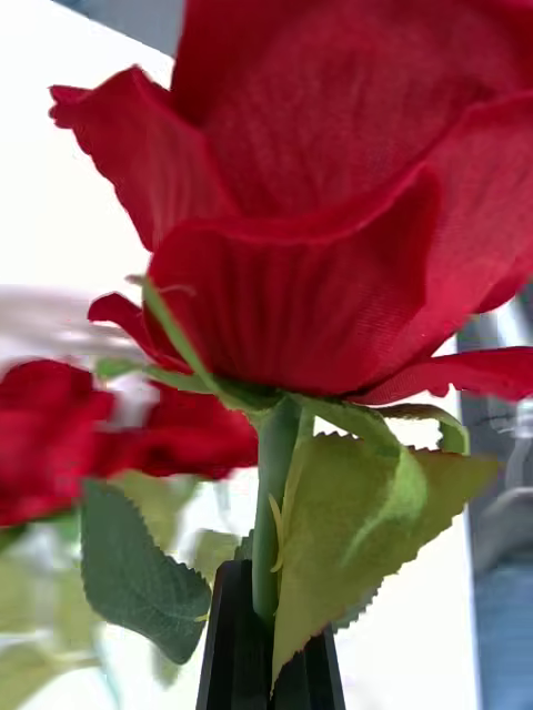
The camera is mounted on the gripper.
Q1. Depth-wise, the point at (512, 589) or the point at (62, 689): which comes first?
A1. the point at (62, 689)

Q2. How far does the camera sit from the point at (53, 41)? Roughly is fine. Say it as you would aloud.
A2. two hundred seventy-one millimetres

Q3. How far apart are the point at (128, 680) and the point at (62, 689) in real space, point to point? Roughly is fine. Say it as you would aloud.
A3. thirty-four millimetres

